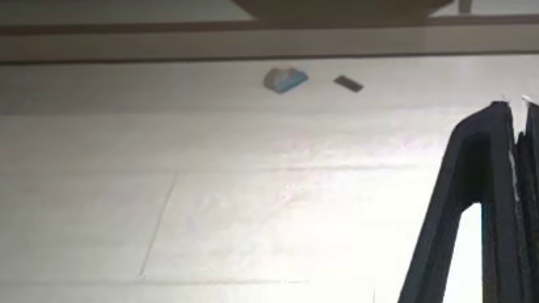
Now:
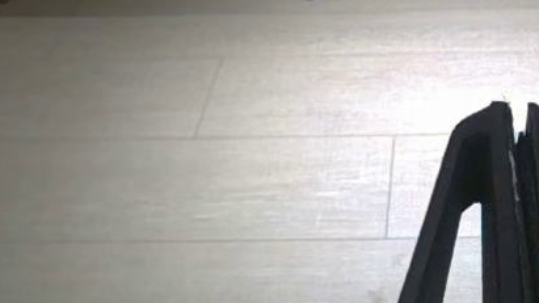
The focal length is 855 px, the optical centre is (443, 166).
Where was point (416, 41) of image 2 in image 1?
[403, 149]
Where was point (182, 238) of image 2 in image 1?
out of view
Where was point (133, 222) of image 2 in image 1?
out of view
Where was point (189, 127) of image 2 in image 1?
[134, 268]
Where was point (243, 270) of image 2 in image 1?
out of view
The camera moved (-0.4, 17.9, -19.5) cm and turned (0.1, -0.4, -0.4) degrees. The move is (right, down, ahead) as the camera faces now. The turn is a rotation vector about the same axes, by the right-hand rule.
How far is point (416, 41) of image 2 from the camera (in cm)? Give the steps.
In image 1: (403, 149)
Lens distortion: small
Corrected for the turn = (403, 149) rotated by (-0.1, 0.4, 0.4) degrees = (409, 150)
Parallax in y = 150 − 41 = 109 px
Pixels from centre = 150 − 166 = -16 px
Depth = (focal length × move down − pixels from centre × move ahead) / parallax = (855 × 17.9 − (-16) × (-19.5)) / 109 = (15304.5 − 312) / 109 = 14992.5 / 109 = 137.5 cm
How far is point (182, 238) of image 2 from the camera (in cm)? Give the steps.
In image 1: out of view, so can't triangulate
Depth by eye ≈ 107.4 cm
